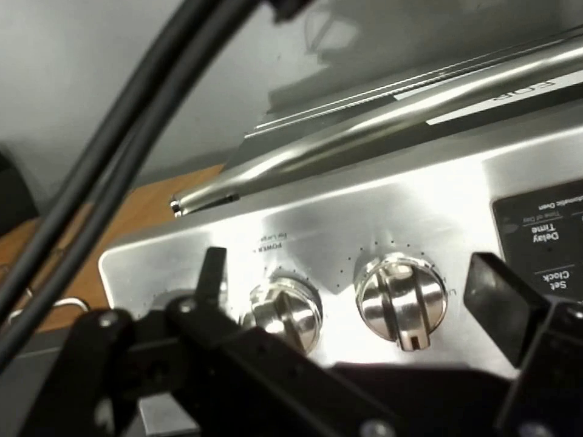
Q: Figure out the depth difference between the spot at (76,58) and the closer dark display panel at (577,243)
(Unit: cm)
A: 92.2 cm
Q: Compute the depth of the oven handle at (396,122) in camera coordinates. (Unit: cm)
A: 35.7 cm
Q: Work out how far the round silver knob at (401,300) is from the oven handle at (396,122). (Unit: cm)
A: 16.8 cm
Q: Which would the camera see as farther away: the spot at (141,285) or the round silver knob at (401,300)?
A: the spot at (141,285)
Q: Tell me whether the spot at (112,71) is closer to the camera than the spot at (529,243). Write 1 for yes and 0 for no.
A: 0
Q: From this vantage point, how far off is the spot at (413,410), in cm?
A: 8.7 cm
Q: Checking: how far is the spot at (581,136) from my camera right now, in cm?
A: 24.3 cm
Q: What's the distance from my viewpoint to the spot at (318,181), in cm?
A: 28.6 cm
